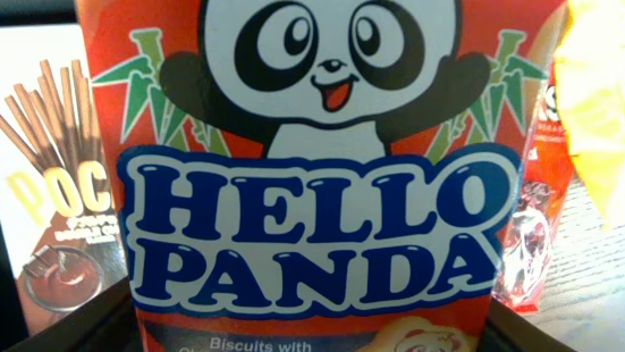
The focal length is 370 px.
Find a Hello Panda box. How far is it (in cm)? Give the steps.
Location: (319, 72)
Opposite edges: (104, 147), (522, 147)
Size in the image = 522 − 104 = 418 px
Actual size ≈ 6.7 cm
Depth = focal length × actual size / size in the image = 370 × 6.7 / 418 = 5.9 cm
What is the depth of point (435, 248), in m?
0.061
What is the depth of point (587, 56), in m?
0.203
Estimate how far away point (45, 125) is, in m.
0.146
